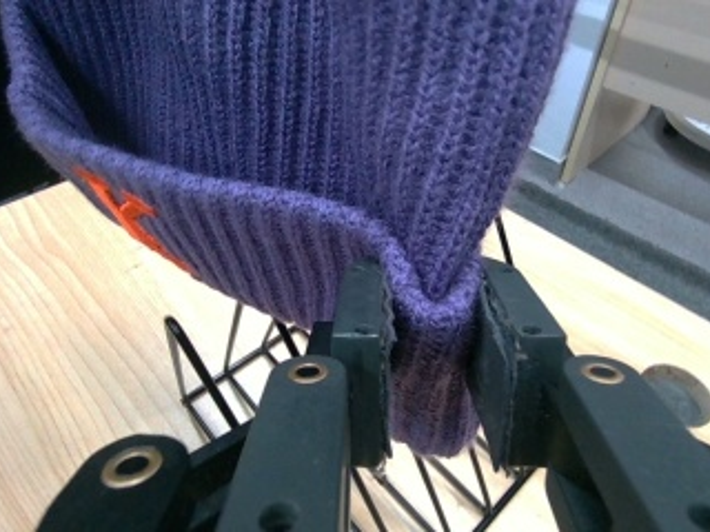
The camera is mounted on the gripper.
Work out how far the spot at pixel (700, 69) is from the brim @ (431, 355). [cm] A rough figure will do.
132 cm
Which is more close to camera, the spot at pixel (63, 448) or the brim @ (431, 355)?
the brim @ (431, 355)
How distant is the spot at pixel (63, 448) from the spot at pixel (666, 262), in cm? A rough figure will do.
133 cm
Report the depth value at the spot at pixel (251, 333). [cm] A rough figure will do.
37 cm
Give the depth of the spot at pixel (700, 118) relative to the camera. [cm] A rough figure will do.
109 cm
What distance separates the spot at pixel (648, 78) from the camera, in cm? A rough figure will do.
114 cm
